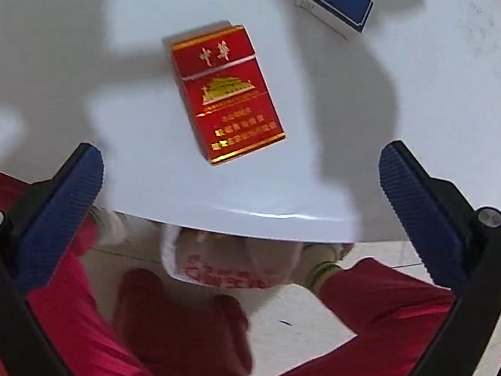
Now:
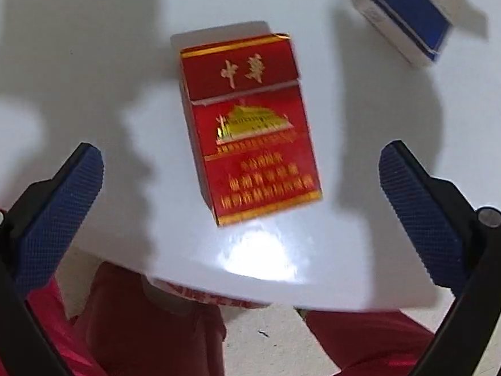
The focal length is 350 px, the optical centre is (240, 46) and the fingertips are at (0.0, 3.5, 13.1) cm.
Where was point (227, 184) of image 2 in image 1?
[214, 132]
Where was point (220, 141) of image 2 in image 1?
[205, 103]
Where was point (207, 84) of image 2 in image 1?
[191, 65]
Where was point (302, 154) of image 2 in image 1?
[265, 106]
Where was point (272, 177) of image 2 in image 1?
[246, 125]
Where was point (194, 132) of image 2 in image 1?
[186, 99]
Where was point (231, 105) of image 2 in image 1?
[210, 78]
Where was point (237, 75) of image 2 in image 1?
[211, 56]
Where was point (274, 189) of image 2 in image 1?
[249, 133]
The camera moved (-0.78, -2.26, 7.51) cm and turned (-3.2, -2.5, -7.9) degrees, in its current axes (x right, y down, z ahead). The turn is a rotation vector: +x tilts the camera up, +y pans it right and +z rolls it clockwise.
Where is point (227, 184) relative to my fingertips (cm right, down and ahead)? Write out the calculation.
In image 1: (214, 132)
Lens distortion: small
Without the rotation = (214, 132) rotated by (3.2, 2.5, 7.9) degrees = (219, 108)
Parallax in y = 108 − 184 = -76 px
Pixels from centre = 108 − 46 = 62 px
Depth = (focal length × move down − pixels from centre × move ahead) / parallax = (350 × (-2.26) − 62 × 7.51) / (-76) = (-791 − 465.62) / (-76) = -1256.62 / (-76) = 16.5 cm
Right of the camera ≈ -0.6 cm
Down from the camera ≈ 6.9 cm
Offset = (right, down, depth) − fingertips = (-0.6, 6.9, 16.5) − (0.0, 3.5, 13.1) = (-0.6, 3.4, 3.4) cm
Between the fingers? no
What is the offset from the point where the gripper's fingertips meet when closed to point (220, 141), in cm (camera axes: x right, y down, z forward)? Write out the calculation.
In image 1: (205, 103)
Lens distortion: small
Without the rotation = (205, 103) rotated by (3.2, 2.5, 7.9) degrees = (214, 79)
Parallax in y = 79 − 141 = -62 px
Pixels from centre = 79 − 46 = 33 px
Depth = (focal length × move down − pixels from centre × move ahead) / parallax = (350 × (-2.26) − 33 × 7.51) / (-62) = (-791 − 247.83) / (-62) = -1038.83 / (-62) = 16.8 cm
Right of the camera ≈ -0.9 cm
Down from the camera ≈ 4.7 cm
Offset = (right, down, depth) − fingertips = (-0.9, 4.7, 16.8) − (0.0, 3.5, 13.1) = (-0.9, 1.2, 3.7) cm
Between the fingers? no
